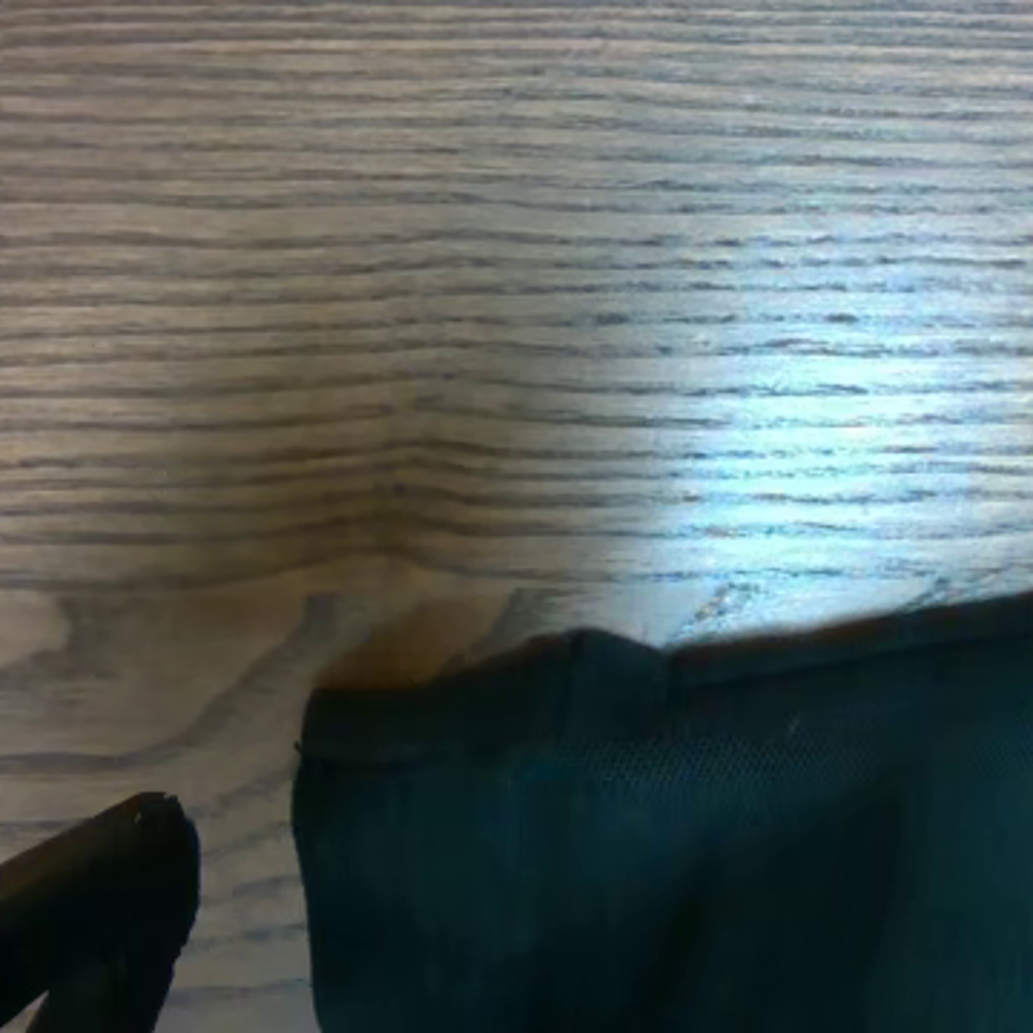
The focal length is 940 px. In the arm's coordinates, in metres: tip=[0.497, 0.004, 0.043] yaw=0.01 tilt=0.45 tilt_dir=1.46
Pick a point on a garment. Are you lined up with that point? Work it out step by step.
Garment: at (738, 836)
Going straight down, the gripper lands at: (625, 740)
Gap right in the picture ≈ 0.018 m
Gap up in the picture ≈ -0.015 m
Picture right, in the arm's axes = (cos(yaw), sin(yaw)) = (cos(0.01), sin(0.01)) = (1.000, 0.010)
Picture up, in the arm's axes = (-sin(yaw), cos(yaw)) = (-0.010, 1.000)
Move = gap right × picture right + gap up × picture up = 0.018 × (1.000, 0.010) + (-0.015) × (-0.010, 1.000) = (0.018, -0.015) m
New position = tip + move = (0.497, 0.004) + (0.018, -0.015) = (0.515, -0.011) m
Distance to move = √(0.018² + (-0.015)²) = 0.023 m
Lined up (within 0.02 m)? 0.023 ≥ 0.02, so no
